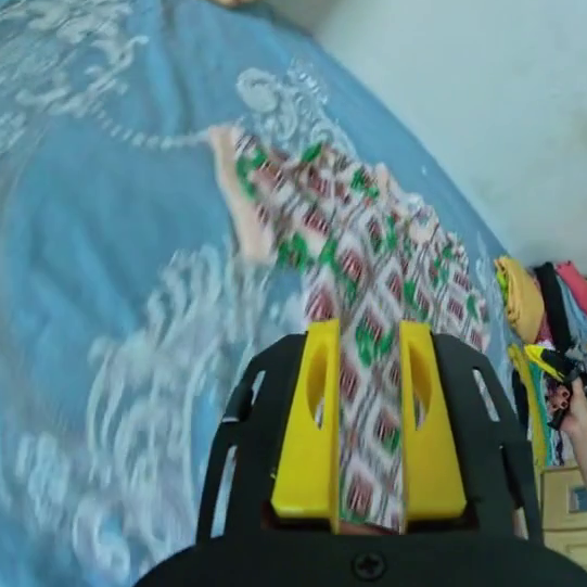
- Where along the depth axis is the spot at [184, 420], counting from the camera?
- The spot at [184, 420] sits about 194 mm away.
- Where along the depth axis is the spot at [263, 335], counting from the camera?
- The spot at [263, 335] sits about 257 mm away.
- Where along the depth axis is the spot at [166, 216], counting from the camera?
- The spot at [166, 216] sits about 241 mm away.
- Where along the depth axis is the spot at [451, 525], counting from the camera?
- The spot at [451, 525] sits about 49 mm away.
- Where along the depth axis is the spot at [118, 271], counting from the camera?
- The spot at [118, 271] sits about 203 mm away.
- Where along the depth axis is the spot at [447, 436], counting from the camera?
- The spot at [447, 436] sits about 66 mm away.
